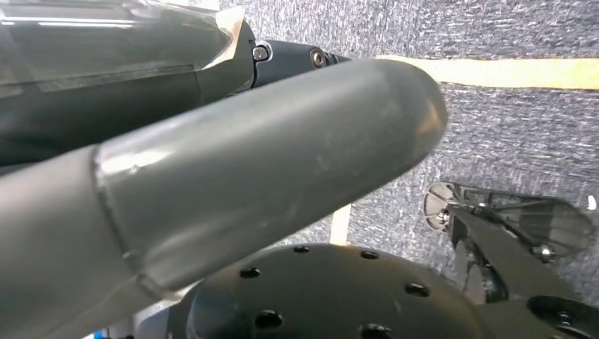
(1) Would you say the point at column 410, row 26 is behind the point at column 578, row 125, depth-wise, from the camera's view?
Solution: Yes.
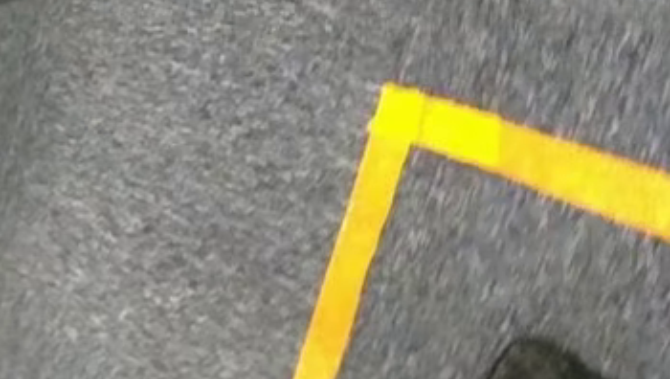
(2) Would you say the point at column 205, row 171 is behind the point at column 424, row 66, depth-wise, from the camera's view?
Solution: Yes.
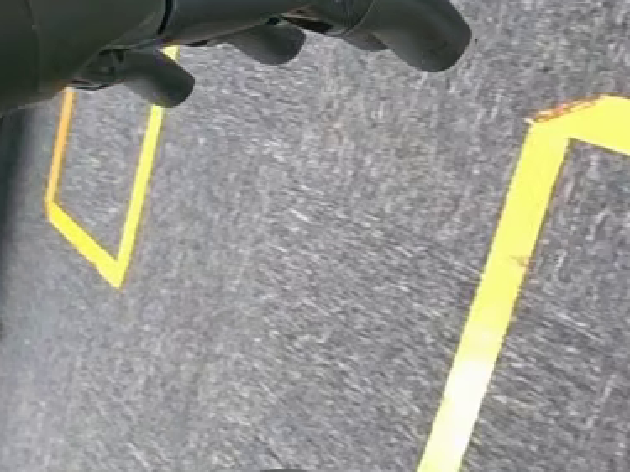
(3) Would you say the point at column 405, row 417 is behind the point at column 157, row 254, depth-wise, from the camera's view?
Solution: No.
